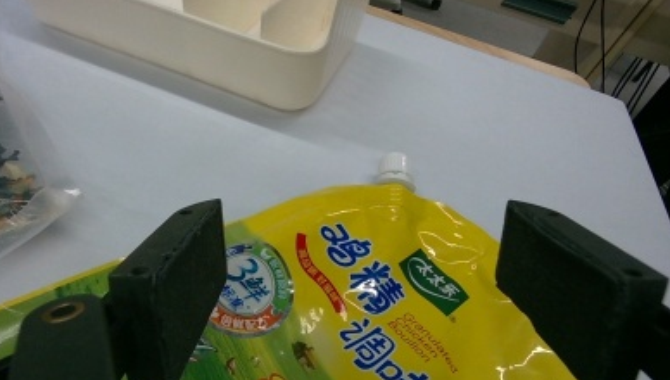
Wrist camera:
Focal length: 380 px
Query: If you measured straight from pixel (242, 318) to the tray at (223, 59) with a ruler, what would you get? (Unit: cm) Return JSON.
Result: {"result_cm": 15.6}
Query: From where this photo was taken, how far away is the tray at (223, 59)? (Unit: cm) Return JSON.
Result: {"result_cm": 22.2}
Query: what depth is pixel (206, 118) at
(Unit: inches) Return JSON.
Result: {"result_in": 9.1}
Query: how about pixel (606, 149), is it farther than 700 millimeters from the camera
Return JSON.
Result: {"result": false}
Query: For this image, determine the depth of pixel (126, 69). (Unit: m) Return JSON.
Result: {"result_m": 0.247}
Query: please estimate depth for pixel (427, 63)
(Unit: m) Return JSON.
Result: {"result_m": 0.327}
